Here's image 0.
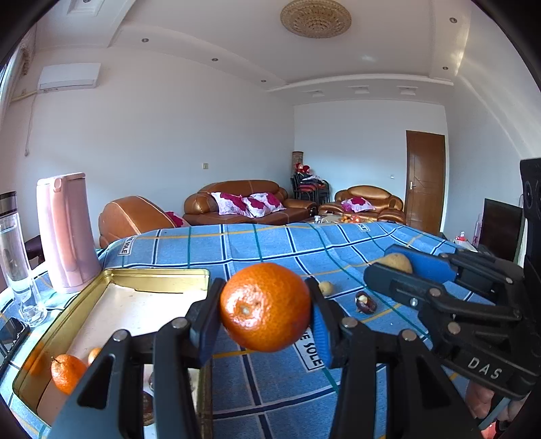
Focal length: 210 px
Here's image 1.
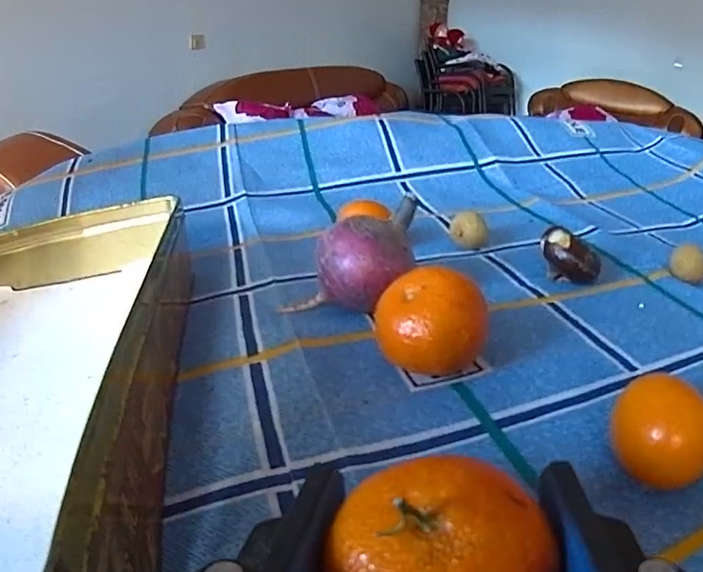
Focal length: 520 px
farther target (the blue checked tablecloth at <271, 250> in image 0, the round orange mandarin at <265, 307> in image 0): The blue checked tablecloth.
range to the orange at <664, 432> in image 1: 12.6 centimetres.
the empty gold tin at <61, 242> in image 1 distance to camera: 30.9 centimetres.
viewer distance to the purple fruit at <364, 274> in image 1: 24.0 centimetres.
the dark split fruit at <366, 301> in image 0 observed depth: 25.4 centimetres.
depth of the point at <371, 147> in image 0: 359.6 centimetres.
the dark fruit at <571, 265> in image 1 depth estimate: 26.8 centimetres.
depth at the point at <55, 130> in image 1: 215.7 centimetres.
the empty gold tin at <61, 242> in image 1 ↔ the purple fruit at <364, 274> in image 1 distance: 21.7 centimetres.
